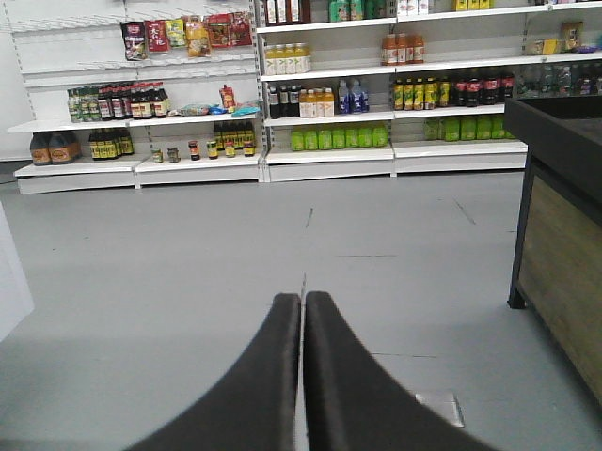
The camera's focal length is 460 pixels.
Where in the image can you see the dark wood-panelled stand?
Answer:
(564, 225)
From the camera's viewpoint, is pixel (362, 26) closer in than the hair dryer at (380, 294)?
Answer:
no hair dryer visible
